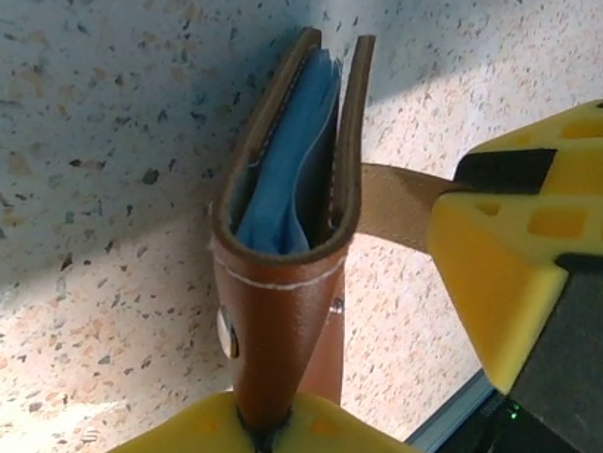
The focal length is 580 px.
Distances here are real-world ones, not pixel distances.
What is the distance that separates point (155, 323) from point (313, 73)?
0.065m

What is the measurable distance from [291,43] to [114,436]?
0.100m

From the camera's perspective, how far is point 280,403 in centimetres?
8.0

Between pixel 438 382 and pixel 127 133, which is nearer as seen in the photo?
pixel 127 133

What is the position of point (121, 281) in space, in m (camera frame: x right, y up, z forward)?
(-0.037, -0.011, 0.116)

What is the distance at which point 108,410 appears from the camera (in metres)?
0.128

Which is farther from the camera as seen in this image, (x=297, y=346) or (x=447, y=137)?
(x=447, y=137)

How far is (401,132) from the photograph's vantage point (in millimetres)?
180

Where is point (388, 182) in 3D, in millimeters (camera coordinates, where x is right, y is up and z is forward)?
(21, 11, 143)

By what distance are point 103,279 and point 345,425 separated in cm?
5.9

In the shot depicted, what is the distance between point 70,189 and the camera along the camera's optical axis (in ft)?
0.324

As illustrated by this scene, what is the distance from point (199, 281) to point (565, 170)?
0.087 metres

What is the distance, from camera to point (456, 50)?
186 millimetres

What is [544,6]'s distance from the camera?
22.6 centimetres

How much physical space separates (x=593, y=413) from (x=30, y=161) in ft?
0.369

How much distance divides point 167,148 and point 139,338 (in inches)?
1.76

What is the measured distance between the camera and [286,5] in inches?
4.79

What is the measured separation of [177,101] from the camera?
0.359 feet

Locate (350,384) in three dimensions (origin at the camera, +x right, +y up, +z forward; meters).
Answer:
(0.019, -0.062, 0.228)

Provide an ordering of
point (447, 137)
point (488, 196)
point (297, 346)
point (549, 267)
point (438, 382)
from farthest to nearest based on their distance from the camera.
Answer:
point (438, 382), point (447, 137), point (488, 196), point (549, 267), point (297, 346)

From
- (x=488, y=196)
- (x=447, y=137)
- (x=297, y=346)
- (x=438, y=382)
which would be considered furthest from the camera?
(x=438, y=382)

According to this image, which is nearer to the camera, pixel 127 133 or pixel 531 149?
pixel 127 133

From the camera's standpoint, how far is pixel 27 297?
10.1 centimetres
